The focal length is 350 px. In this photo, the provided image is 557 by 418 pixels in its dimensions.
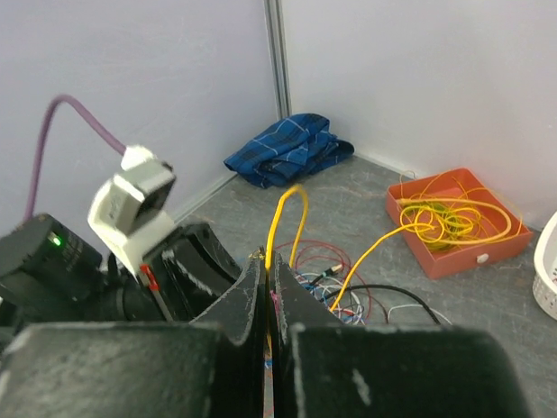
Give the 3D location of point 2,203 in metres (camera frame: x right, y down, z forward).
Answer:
(-0.476, -0.010, 0.593)

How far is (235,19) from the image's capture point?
2.558ft

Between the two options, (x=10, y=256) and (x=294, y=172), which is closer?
(x=10, y=256)

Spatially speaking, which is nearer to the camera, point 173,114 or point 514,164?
point 514,164

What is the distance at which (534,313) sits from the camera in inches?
22.81

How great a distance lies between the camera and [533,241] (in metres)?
0.673

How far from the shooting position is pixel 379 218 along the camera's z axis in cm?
75.4

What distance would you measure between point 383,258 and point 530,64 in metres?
0.403

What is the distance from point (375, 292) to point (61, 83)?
652 mm

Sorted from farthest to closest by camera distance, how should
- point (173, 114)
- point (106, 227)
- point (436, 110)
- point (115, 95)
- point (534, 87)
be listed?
point (173, 114)
point (436, 110)
point (115, 95)
point (534, 87)
point (106, 227)

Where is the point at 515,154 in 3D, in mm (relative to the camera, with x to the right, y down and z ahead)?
(449, -103, 667)

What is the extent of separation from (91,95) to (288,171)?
1.391 feet

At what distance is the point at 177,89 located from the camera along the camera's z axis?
0.749m

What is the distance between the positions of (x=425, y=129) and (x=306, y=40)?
1.132 ft

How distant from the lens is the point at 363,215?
76.5 cm

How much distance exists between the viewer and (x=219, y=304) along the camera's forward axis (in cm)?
9.1

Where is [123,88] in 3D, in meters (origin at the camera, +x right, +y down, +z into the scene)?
(-0.296, -0.229, 0.664)

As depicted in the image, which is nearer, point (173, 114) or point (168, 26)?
point (168, 26)

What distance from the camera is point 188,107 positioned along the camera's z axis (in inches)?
31.19

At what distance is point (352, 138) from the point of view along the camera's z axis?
0.920m

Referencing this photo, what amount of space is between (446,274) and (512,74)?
0.360m

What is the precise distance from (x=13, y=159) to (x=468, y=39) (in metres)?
0.800

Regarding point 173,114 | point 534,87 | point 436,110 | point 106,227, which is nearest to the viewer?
point 106,227
